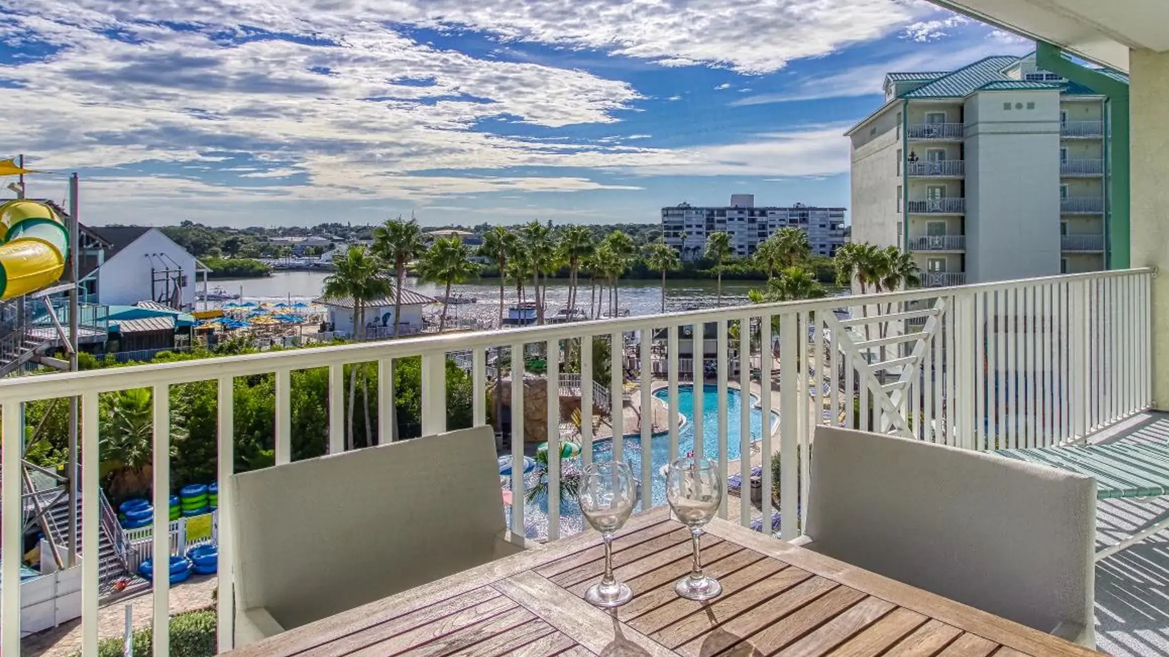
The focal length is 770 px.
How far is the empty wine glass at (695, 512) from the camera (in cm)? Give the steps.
Opposite edges: (691, 453), (691, 600)
Actual size ≈ 25.3 cm
Apparent size = 600 − 453 = 147 px
Depth = focal length × actual size / apparent size = 770 × 25.3 / 147 = 132.5 cm
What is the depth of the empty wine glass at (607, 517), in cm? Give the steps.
Opposite edges: (608, 461), (608, 609)
Actual size ≈ 25.2 cm
Apparent size = 609 − 461 = 148 px
Depth = focal length × actual size / apparent size = 770 × 25.2 / 148 = 131.1 cm
